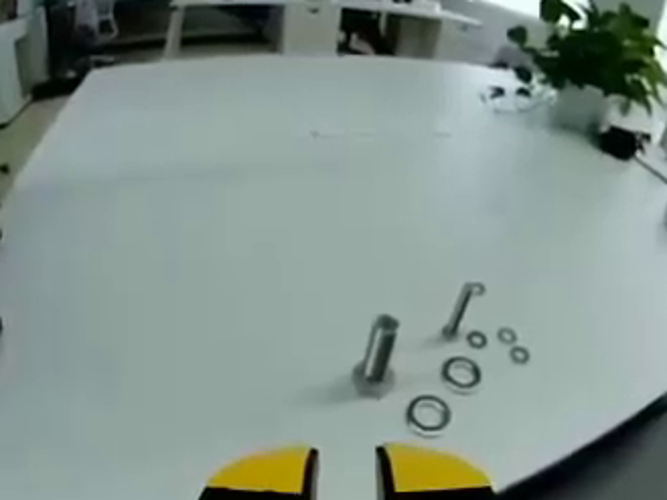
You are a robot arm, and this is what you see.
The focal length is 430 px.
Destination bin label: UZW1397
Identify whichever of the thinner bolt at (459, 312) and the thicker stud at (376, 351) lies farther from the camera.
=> thinner bolt
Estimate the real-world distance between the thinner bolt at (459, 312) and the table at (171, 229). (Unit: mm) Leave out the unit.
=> 319
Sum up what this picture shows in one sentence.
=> A gripper with yellow and black fingers faces a white table holding two standing bolts and a handful of metal rings, with a potted plant at the back.
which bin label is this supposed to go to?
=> UZW1397
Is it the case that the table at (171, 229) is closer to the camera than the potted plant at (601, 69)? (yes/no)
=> Yes
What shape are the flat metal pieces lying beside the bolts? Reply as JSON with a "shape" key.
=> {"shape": "ring"}
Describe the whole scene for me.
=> A large white table fills most of the view, with two upright metal bolts and several metal rings grouped near the front right. A leafy green plant in a light pot sits at the back right, with other furniture blurred in the background. Two yellow and black gripper fingers show at the bottom edge.
